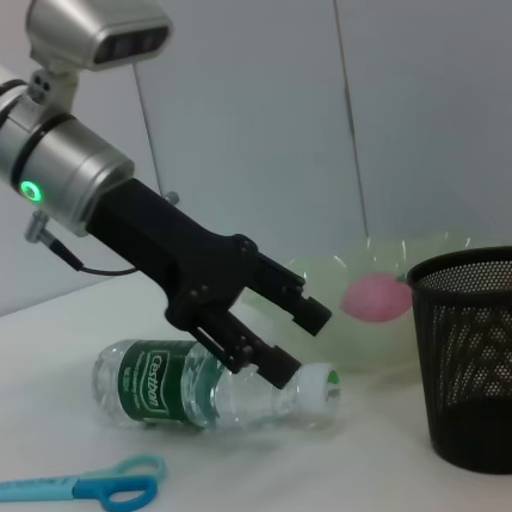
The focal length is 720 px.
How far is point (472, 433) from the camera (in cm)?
39.2
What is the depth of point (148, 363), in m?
0.504
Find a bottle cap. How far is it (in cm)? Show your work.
Pixel: (318, 382)
Edges: (316, 363), (320, 420)
Apparent size = √((320 - 316)² + (420 - 363)²) = 57 px
Physical size ≈ 3.8 cm
Distance from the camera = focal length · physical size / apparent size = 720 · 3.8 / 57 = 48.0 cm
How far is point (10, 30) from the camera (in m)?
0.900
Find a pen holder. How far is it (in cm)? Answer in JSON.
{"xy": [491, 307], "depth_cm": 36.2}
